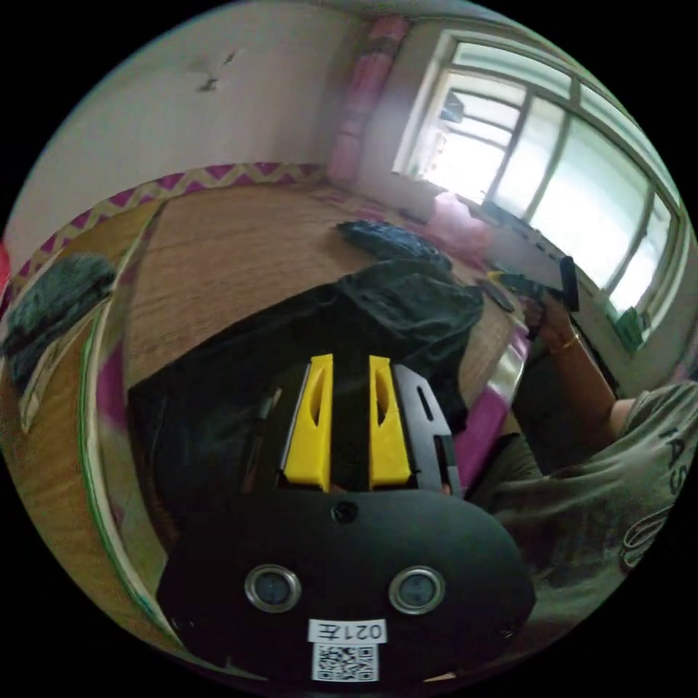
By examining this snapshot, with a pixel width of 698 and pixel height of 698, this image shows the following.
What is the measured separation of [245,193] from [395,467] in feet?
5.717

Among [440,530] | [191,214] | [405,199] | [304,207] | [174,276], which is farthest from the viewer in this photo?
[405,199]

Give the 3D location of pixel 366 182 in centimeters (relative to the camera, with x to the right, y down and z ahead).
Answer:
(15.8, -173.3, 162.7)

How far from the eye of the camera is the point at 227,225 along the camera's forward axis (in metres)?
0.657

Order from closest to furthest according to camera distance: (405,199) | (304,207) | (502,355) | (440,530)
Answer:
1. (440,530)
2. (502,355)
3. (304,207)
4. (405,199)

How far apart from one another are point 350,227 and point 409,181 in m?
1.281

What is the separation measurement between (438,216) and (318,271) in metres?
0.982

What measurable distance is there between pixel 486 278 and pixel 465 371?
2.917 feet

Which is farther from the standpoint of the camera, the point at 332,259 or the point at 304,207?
the point at 304,207

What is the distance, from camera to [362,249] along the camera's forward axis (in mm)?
725

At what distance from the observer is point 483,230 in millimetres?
956

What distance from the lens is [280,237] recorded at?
0.649 meters

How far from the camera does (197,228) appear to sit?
599 millimetres

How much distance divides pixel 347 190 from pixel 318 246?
1.752m

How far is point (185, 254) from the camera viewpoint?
46.7cm

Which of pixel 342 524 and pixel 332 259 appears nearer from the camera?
pixel 342 524

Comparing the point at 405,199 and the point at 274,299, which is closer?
the point at 274,299

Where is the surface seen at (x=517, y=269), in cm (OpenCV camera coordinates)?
(119.9, -62.1, 111.9)

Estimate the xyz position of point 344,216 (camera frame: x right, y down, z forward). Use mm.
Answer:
(-39, -793, 1019)

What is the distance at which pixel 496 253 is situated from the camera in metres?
1.167

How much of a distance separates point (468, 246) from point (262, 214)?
1158 mm

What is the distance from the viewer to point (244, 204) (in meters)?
0.888

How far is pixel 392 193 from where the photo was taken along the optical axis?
60.05 inches
